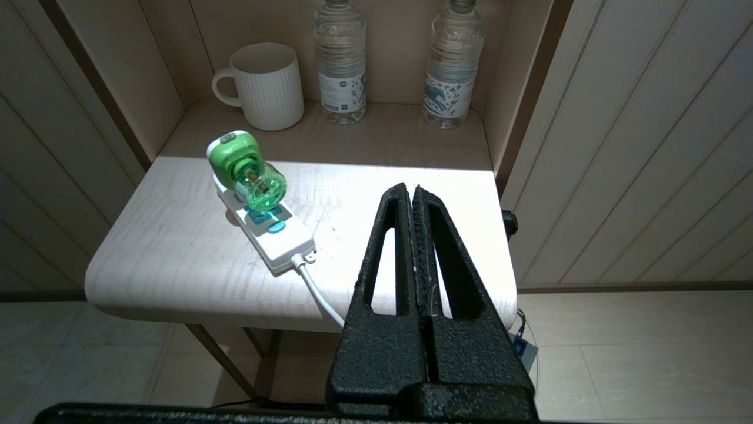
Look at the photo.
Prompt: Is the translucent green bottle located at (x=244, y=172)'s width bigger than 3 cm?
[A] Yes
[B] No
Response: A

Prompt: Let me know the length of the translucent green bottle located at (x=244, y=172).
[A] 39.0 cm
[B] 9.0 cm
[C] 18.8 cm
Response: B

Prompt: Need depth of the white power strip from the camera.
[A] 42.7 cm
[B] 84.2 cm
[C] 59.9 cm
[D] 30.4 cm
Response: A

